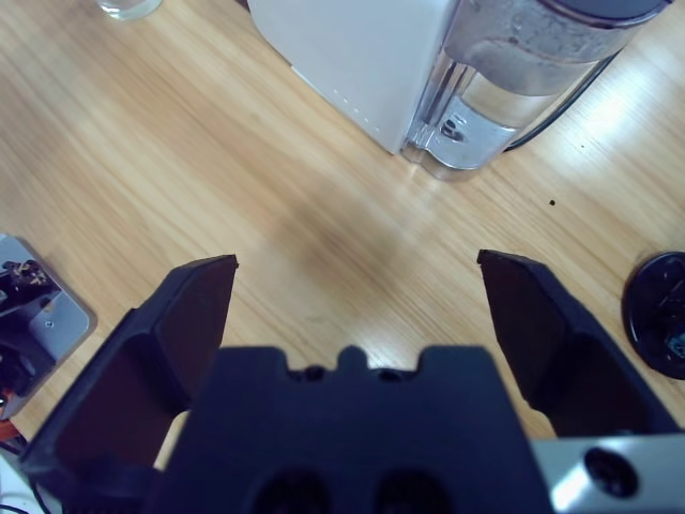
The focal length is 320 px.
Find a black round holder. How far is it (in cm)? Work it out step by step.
Location: (658, 327)
Edge pixels: (653, 256), (653, 368)
Apparent span = 368 - 256 = 112 px
True span: about 9.6 cm
Depth = focal length * true span / apparent span = 320 * 9.6 / 112 = 27.4 cm
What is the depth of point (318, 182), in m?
0.276
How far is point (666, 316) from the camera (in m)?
0.258
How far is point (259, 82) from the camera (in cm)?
28.6
